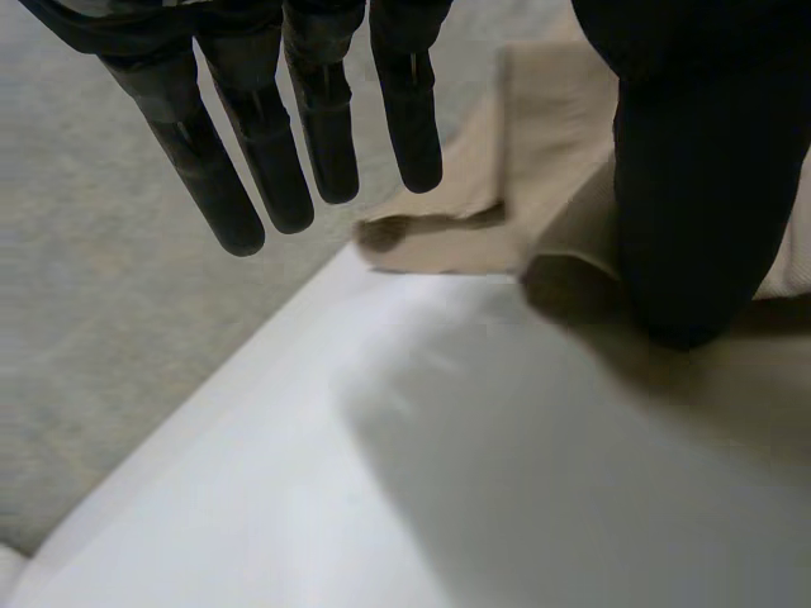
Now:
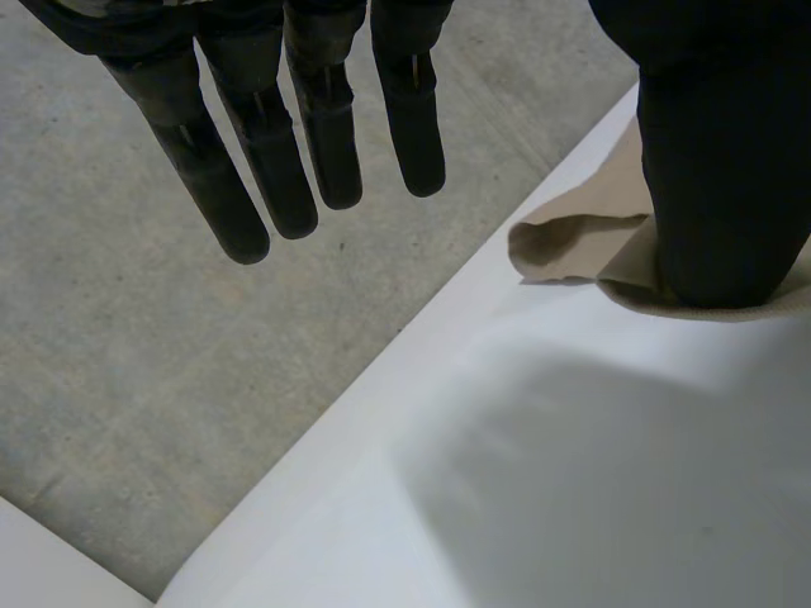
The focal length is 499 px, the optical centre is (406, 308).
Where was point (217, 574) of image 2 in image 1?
[87, 531]
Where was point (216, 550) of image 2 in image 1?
[91, 510]
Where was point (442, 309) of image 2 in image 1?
[315, 291]
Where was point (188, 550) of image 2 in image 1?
[67, 510]
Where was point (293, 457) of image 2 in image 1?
[171, 424]
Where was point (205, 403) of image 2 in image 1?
[84, 372]
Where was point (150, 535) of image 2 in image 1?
[26, 497]
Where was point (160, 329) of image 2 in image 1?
[34, 301]
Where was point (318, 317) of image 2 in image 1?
[200, 292]
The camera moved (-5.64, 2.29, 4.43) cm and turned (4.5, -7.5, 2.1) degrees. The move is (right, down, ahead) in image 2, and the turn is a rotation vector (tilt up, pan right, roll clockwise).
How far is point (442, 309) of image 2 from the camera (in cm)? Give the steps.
Same point in image 1: (315, 291)
Lens distortion: small
With the camera's turn undone = (315, 291) rotated by (-4.5, 7.5, -2.1) degrees = (381, 332)
Disparity in x = 381 - 442 = -61 px
Pixels from centre = 381 - 406 = -25 px
Depth = (focal length · move right - pixels from centre · move ahead) / disparity = (499 · (-5.64) - (-25) · 4.43) / (-61) = (-2814.36 - (-110.75)) / (-61) = -2703.61 / (-61) = 44.3 cm
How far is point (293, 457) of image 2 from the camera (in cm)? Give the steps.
Same point in image 1: (171, 424)
Lens distortion: small
With the camera's turn undone = (171, 424) rotated by (-4.5, 7.5, -2.1) degrees = (247, 466)
Disparity in x = 247 - 293 = -46 px
Pixels from centre = 247 - 406 = -159 px
Depth = (focal length · move right - pixels from centre · move ahead) / disparity = (499 · (-5.64) - (-159) · 4.43) / (-46) = (-2814.36 - (-704.37)) / (-46) = -2109.99 / (-46) = 45.9 cm
